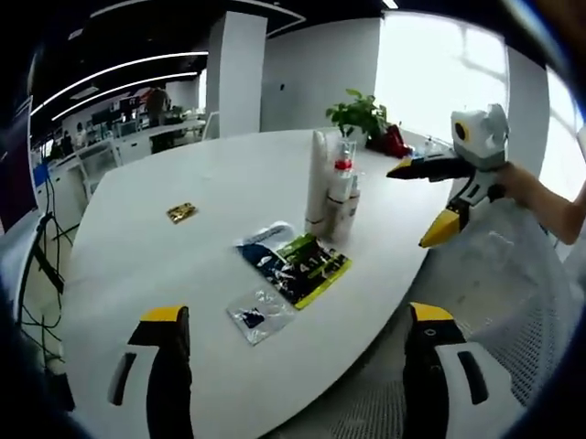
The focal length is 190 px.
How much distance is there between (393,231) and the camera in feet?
1.235

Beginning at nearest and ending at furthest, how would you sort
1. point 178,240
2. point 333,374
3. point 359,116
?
point 333,374 → point 178,240 → point 359,116

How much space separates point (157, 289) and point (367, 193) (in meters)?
0.538

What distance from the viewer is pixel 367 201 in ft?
1.571

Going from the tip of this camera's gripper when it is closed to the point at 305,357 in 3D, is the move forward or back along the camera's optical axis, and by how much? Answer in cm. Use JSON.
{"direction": "forward", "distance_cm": 4.8}

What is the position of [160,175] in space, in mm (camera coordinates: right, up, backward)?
(-492, 160, -559)

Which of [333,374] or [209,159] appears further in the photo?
[209,159]

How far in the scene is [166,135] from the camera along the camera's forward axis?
2.661 meters

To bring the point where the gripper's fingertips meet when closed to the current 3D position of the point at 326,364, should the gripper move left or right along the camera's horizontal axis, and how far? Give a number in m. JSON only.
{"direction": "right", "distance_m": 0.034}

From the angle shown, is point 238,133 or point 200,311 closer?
point 200,311

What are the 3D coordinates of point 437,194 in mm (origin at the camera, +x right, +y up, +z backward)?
(534, 96, -598)

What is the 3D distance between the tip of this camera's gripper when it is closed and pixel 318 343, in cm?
11.4

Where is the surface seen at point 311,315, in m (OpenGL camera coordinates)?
(0.018, -0.119, -0.220)

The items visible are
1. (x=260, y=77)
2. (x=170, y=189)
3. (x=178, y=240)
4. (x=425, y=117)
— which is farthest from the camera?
(x=260, y=77)

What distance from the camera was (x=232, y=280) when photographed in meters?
0.254

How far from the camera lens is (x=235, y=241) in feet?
1.049

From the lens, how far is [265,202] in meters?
0.436

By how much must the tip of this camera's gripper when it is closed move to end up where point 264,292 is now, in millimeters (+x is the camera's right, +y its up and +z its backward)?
(-42, -47, -119)

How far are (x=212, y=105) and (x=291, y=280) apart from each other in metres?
3.060

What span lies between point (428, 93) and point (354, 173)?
2.420 metres

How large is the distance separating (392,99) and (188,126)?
2.622m

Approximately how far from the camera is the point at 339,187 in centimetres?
28.3

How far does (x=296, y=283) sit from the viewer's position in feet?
0.842

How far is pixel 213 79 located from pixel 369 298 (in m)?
3.186

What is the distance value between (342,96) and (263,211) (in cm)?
270.0

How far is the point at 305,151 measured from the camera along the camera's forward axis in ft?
2.775
